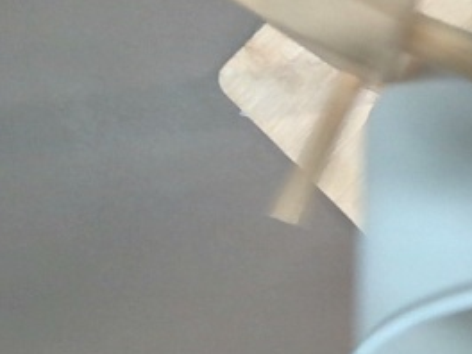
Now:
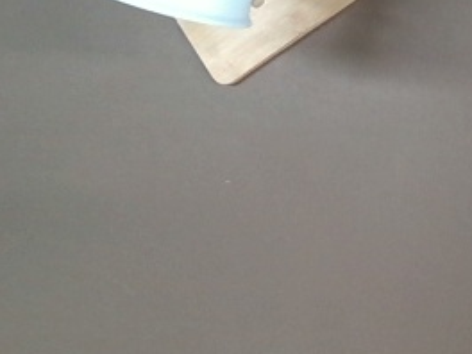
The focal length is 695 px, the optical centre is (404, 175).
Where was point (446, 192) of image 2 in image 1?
out of view
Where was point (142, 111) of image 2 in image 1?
[271, 302]
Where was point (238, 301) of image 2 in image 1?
out of view
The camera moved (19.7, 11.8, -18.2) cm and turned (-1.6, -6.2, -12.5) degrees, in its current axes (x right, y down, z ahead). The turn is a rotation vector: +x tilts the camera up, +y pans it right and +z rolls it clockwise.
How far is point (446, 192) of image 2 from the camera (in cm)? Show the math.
Match in image 1: out of view, so can't triangulate
Depth by eye ≈ 63.1 cm
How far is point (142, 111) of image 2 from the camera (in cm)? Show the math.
Match in image 1: (271, 302)
Lens distortion: small
Without the rotation = (271, 302) rotated by (1.6, 6.2, 12.5) degrees = (326, 257)
Shift in x = 326 - 142 = 184 px
Pixels from centre = 326 - 404 = -78 px
Depth = (focal length * move right - pixels from centre * move ahead) / shift = (695 * 19.7 - (-78) * (-18.2)) / 184 = (13691.5 - 1419.6) / 184 = 12271.9 / 184 = 66.7 cm
